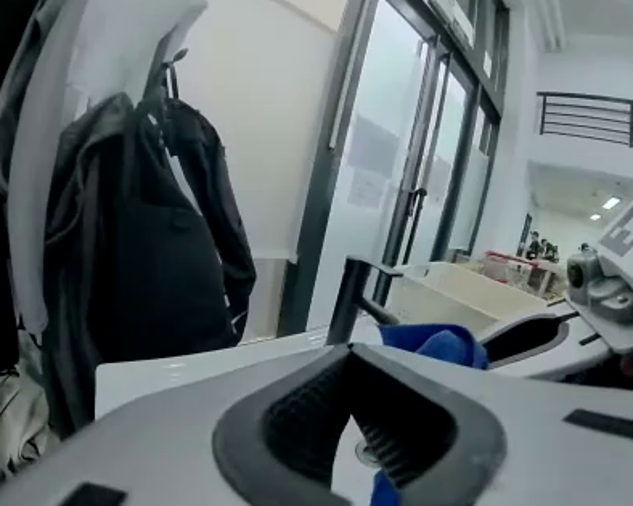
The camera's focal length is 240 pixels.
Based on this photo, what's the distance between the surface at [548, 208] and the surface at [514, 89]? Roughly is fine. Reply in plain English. Straight-line distance, the surface at [548, 208] to the surface at [514, 89]: 2.9 metres.
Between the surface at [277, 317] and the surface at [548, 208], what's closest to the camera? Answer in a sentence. Of the surface at [277, 317] and the surface at [548, 208], the lower depth value goes to the surface at [277, 317].
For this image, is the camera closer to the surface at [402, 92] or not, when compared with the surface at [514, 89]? yes
